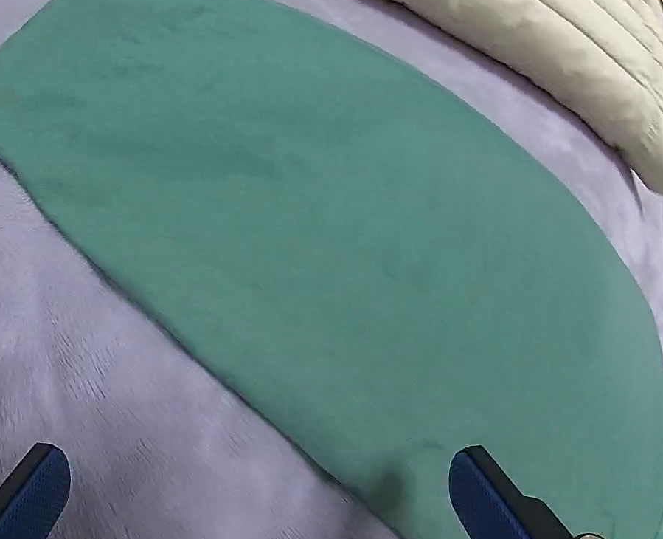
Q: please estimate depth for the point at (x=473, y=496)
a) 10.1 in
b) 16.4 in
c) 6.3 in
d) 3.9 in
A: d
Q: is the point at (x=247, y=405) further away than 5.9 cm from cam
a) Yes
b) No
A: a
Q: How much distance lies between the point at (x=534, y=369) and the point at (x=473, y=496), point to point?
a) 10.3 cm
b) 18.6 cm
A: a
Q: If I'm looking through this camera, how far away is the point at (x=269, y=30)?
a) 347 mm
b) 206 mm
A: b
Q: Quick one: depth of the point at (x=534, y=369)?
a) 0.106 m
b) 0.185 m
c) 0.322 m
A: b
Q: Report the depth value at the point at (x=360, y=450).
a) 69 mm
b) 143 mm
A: b
